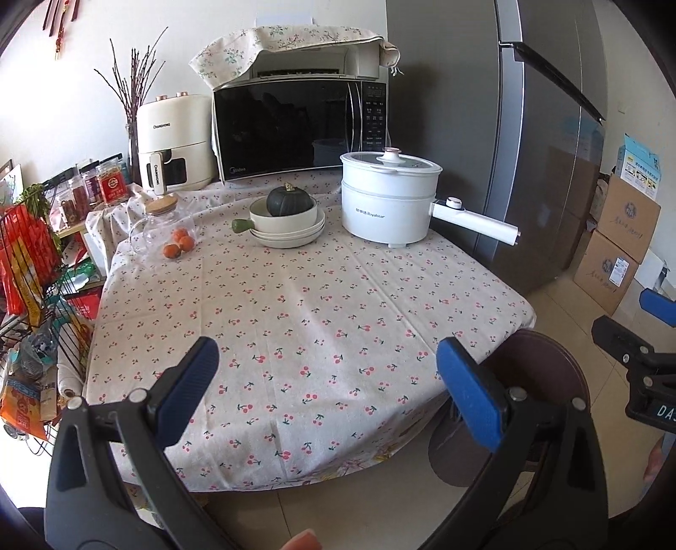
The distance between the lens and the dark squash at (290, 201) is 53.0 cm.
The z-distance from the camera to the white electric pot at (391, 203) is 49.8 cm.
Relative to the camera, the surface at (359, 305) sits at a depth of 40.3 cm.
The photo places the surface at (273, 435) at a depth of 23.3 cm.
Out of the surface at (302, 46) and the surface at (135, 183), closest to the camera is the surface at (302, 46).
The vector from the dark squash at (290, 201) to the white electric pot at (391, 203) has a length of 20.9 cm.
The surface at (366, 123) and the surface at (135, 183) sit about 71.7 cm from each other.
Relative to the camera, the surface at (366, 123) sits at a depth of 60.9 cm.
